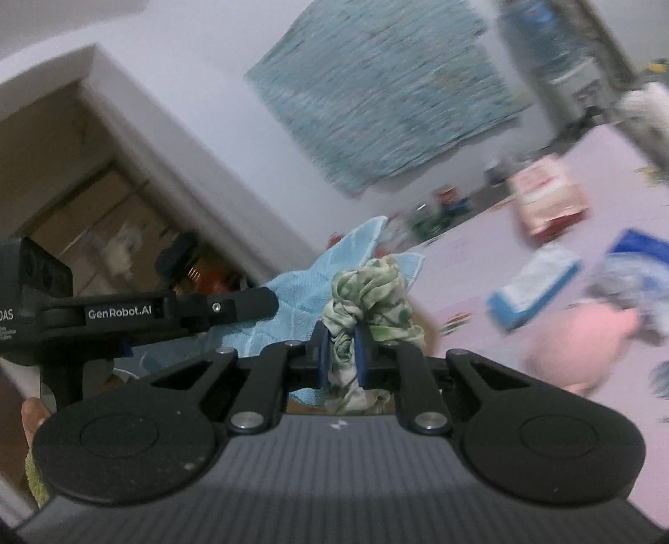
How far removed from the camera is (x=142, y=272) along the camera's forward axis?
2639 millimetres

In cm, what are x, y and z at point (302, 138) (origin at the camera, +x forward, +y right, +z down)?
(211.1, -24.9, -86.6)

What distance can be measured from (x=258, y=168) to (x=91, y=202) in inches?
88.26

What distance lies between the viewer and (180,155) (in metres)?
1.691

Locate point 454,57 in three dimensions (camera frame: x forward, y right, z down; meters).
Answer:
(1.351, 0.632, -1.096)

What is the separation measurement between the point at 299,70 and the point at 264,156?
63.9 cm

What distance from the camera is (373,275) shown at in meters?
0.133

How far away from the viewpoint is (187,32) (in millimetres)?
1705

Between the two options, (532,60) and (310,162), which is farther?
(310,162)

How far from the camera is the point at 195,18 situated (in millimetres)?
1636

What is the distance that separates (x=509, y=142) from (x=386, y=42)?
2.948 ft

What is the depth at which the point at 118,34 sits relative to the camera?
4.739 ft

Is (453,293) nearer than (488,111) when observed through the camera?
Yes

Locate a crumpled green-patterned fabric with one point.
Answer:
(370, 293)

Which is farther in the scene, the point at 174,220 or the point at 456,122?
the point at 174,220

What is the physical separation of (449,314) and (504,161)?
4.392 ft

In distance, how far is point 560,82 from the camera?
946mm

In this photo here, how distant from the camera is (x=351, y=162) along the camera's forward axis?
206.6 centimetres
